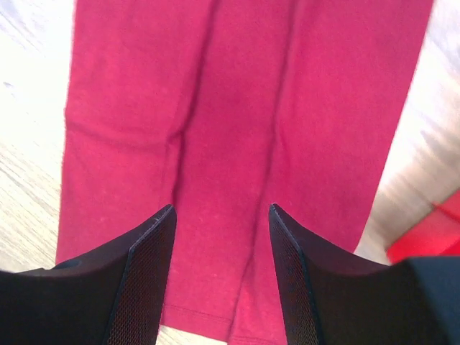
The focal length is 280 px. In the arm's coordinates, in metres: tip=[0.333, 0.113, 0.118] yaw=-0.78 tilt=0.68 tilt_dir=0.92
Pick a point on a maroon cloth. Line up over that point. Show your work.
Maroon cloth: at (221, 109)
Spot straight below the gripper: (237, 173)
Error right in the image ≈ -0.012 m
Error up in the image ≈ 0.055 m
Image right, in the arm's axes = (cos(yaw), sin(yaw)) = (cos(-0.78), sin(-0.78)) = (0.711, -0.703)
Image up, in the arm's axes = (-sin(yaw), cos(yaw)) = (0.703, 0.711)
Move = error right × image right + error up × image up = -0.012 × (0.711, -0.703) + 0.055 × (0.703, 0.711) = (0.030, 0.048) m
Target = tip + move = (0.333, 0.113) + (0.030, 0.048) = (0.363, 0.161) m
Distance to move = √(0.030² + 0.048²) = 0.057 m
Already lined up (within 0.02 m)? 0.057 ≥ 0.02, so no
